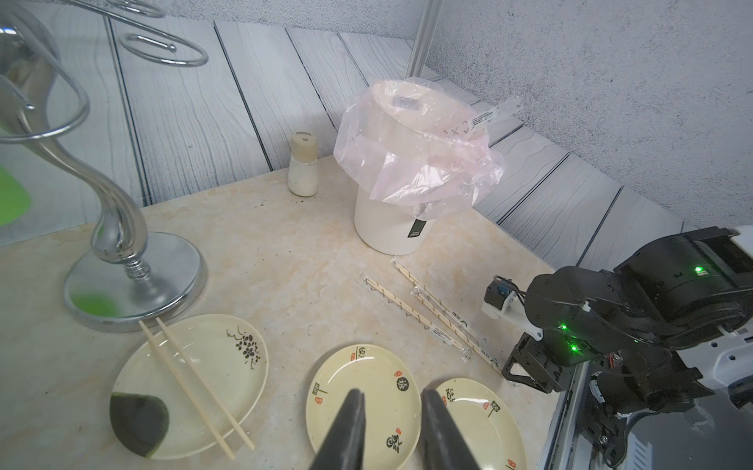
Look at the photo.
Prompt: If the robot picked up the cream plate at column 244, row 387 and carried it to the pink-bag-lined white bin at column 387, row 227, would that object end up farther from the camera or closer to it than where it started?
Response: farther

Prompt: The pink-bag-lined white bin at column 387, row 227 is the destination. Which way should the cream plate at column 244, row 387 be pushed: left or right?
Response: right

Prompt: In the image, should the cream plate at column 244, row 387 move up or down to reach the pink-bag-lined white bin at column 387, row 227?
Response: up

